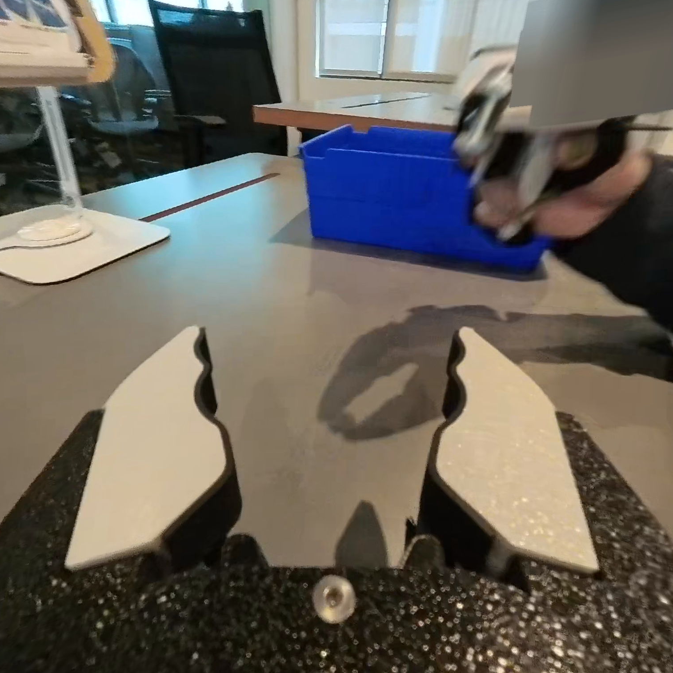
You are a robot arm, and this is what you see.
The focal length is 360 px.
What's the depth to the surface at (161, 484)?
About 6.8 centimetres.
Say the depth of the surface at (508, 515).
Somewhere near 6.4 centimetres.
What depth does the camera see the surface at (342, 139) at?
I'd say 52.9 centimetres.
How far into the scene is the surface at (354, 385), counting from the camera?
Looks like 24.6 centimetres.
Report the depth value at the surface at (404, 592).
The depth is 4.9 centimetres.
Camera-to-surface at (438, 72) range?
Maybe 352.1 centimetres.
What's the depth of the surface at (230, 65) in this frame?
It's about 139.0 centimetres away.
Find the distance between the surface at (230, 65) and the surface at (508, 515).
Around 174.7 centimetres.
